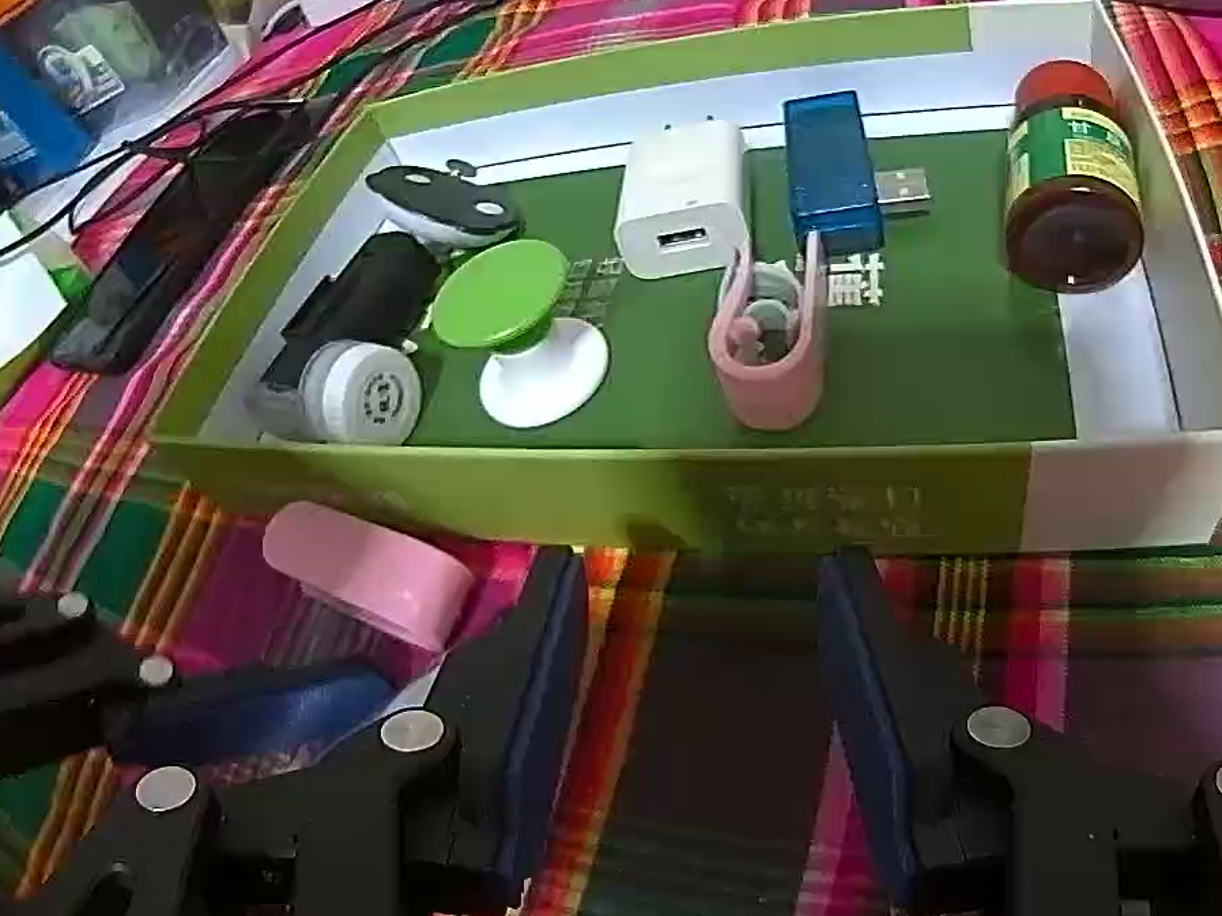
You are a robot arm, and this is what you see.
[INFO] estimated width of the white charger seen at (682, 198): 3.3 centimeters
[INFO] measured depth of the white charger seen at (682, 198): 20.3 centimeters
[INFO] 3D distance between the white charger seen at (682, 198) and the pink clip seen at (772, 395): 6.3 centimeters
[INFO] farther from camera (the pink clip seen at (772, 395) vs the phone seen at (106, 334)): The phone
